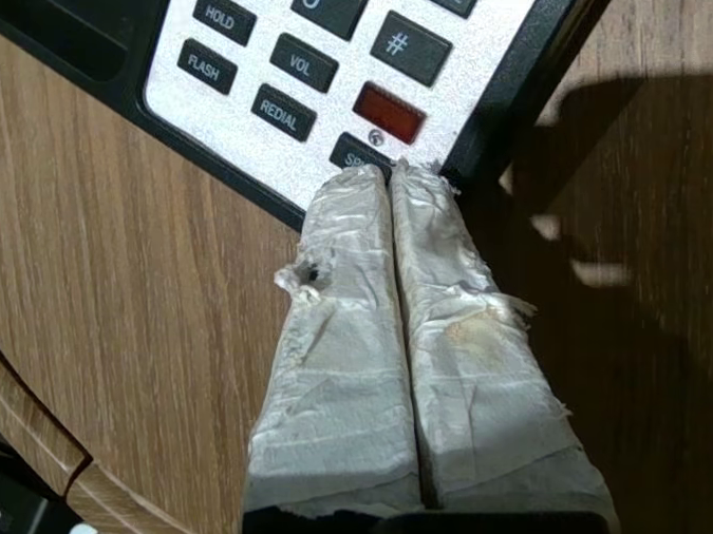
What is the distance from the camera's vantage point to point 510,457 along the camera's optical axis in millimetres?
72

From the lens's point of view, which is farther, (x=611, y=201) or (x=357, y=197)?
(x=611, y=201)

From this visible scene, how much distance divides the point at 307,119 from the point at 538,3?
0.052 m

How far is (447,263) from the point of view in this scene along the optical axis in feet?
0.312

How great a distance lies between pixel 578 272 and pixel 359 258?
0.303ft

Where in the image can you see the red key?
(388, 111)

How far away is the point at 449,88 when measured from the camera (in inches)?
5.20

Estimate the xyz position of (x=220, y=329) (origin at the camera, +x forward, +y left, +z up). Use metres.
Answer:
(0.210, 0.042, -0.019)

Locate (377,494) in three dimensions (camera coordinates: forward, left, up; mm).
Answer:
(69, -2, -22)

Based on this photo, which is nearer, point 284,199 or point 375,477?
point 375,477

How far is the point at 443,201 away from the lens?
0.356ft

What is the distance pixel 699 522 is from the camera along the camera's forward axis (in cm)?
17.7

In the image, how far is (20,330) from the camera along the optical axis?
23.9cm

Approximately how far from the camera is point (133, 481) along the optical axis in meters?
0.234

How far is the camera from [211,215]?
0.663 feet

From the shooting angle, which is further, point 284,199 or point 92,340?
point 92,340

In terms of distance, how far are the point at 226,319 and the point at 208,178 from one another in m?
0.043

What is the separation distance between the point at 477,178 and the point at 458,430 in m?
0.075
